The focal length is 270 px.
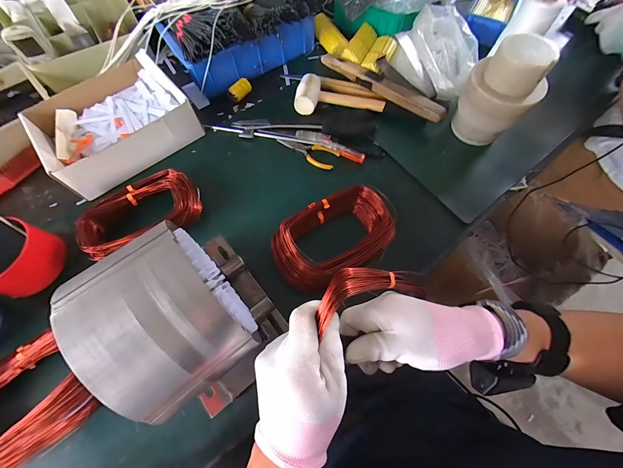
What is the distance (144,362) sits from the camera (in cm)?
20.1

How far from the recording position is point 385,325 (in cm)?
26.0

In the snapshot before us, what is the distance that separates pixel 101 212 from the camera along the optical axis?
1.425 ft

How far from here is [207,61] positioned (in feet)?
1.649

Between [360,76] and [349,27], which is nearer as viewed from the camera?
[360,76]

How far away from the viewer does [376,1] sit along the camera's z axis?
22.93 inches

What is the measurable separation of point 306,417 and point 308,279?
195 mm

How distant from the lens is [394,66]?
566 millimetres

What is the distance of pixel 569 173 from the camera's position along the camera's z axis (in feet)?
2.479

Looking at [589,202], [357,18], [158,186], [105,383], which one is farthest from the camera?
[589,202]

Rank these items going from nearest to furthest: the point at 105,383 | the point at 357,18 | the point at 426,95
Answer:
the point at 105,383 < the point at 426,95 < the point at 357,18

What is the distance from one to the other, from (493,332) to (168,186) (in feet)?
1.560

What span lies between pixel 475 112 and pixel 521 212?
635mm

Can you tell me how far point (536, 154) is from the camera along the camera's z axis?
0.613m

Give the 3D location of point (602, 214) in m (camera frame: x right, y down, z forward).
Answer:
(0.849, -0.056, 0.795)

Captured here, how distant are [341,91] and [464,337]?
512 millimetres

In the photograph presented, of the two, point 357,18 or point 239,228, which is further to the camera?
point 357,18

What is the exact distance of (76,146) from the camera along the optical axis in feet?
1.585

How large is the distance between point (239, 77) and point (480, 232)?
964mm

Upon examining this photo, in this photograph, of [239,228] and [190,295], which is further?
[239,228]

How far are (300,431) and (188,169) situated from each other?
1.460 ft

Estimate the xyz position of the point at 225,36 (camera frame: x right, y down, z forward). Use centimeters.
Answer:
(-15.4, -35.4, 48.9)

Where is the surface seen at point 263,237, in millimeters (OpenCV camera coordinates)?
(-83, 5, 466)
